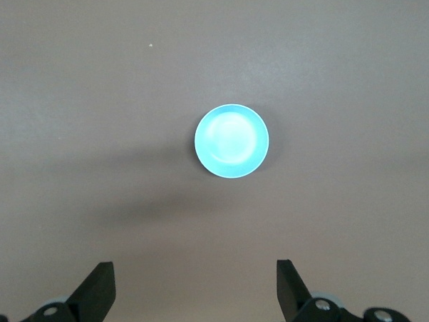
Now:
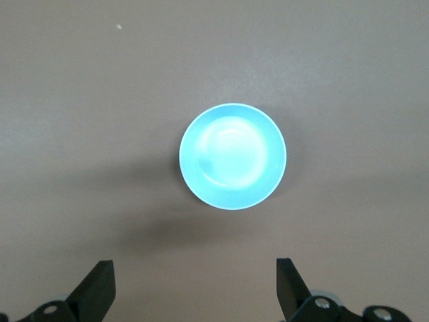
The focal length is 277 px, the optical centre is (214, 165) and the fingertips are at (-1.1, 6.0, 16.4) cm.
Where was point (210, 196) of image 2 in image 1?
[216, 169]
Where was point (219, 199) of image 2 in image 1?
[222, 171]
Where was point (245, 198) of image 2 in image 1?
[240, 170]
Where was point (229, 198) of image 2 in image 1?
[229, 170]
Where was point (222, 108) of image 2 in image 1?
[225, 107]
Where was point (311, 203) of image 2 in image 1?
[287, 176]
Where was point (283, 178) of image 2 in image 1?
[266, 157]
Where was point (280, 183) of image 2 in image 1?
[263, 160]
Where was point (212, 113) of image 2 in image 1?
[217, 111]
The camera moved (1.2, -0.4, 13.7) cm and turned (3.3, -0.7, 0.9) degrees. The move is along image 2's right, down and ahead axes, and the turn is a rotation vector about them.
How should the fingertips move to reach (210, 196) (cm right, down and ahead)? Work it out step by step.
Same point in image 1: (216, 169)
Lens distortion: small
Corrected for the turn = (216, 169) rotated by (-3.3, 0.7, -0.9) degrees = (220, 185)
Parallax in y = 185 - 196 = -11 px
Pixels from centre = 185 - 165 = 20 px
Depth = (focal length · move down - pixels from centre · move ahead) / parallax = (277 · (-0.4) - 20 · 13.7) / (-11) = (-110.8 - 274) / (-11) = -384.8 / (-11) = 35.0 cm
Right of the camera = (x - centre x) · depth / focal length = (210 - 214) · 35.0 / 277 = -0.5 cm
Down from the camera = (y - centre y) · depth / focal length = (196 - 165) · 35.0 / 277 = 3.9 cm
From the fingertips = (right, down, depth) - fingertips = (-0.5, 3.9, 35.0) - (-1.1, 6.0, 16.4) = (0.6, -2.1, 18.6) cm
Would the fingertips close on that exact spot? no
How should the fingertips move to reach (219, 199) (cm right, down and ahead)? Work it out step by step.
Same point in image 1: (222, 171)
Lens distortion: small
Corrected for the turn = (222, 171) rotated by (-3.3, 0.7, -0.9) degrees = (226, 187)
Parallax in y = 187 - 199 = -12 px
Pixels from centre = 187 - 165 = 22 px
Depth = (focal length · move down - pixels from centre · move ahead) / parallax = (277 · (-0.4) - 22 · 13.7) / (-12) = (-110.8 - 301.4) / (-12) = -412.2 / (-12) = 34.4 cm
Right of the camera = (x - centre x) · depth / focal length = (219 - 214) · 34.4 / 277 = 0.6 cm
Down from the camera = (y - centre y) · depth / focal length = (199 - 165) · 34.4 / 277 = 4.2 cm
From the fingertips = (right, down, depth) - fingertips = (0.6, 4.2, 34.4) - (-1.1, 6.0, 16.4) = (1.7, -1.8, 18.0) cm
Would the fingertips close on that exact spot? no
